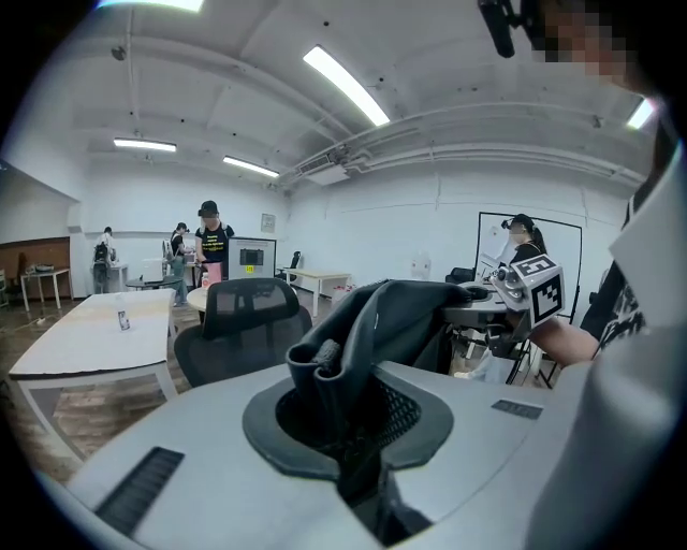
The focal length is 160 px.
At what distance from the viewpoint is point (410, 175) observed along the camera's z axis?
2672mm

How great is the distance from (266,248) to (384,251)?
224.8 cm

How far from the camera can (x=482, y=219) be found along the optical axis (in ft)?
4.380

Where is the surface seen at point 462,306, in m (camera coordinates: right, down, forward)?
(0.163, 0.046, 0.194)

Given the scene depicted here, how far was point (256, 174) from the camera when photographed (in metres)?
3.918

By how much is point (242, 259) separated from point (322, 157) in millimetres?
2753

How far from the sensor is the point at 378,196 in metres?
3.126

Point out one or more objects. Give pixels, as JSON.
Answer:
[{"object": "bag", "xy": [403, 309]}]

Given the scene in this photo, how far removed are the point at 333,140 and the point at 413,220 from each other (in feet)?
7.153

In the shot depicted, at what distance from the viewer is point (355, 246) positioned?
3.504m

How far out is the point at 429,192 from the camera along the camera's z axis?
2473mm

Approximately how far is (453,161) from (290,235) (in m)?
4.786

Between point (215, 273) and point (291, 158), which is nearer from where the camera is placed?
point (215, 273)

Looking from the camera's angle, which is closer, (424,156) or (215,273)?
(215,273)

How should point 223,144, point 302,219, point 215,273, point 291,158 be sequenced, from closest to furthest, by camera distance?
1. point 215,273
2. point 223,144
3. point 291,158
4. point 302,219

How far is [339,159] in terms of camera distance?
9.760 ft

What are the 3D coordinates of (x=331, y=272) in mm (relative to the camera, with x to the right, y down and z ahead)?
(-299, -32, 3640)

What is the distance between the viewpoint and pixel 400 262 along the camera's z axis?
2855 mm
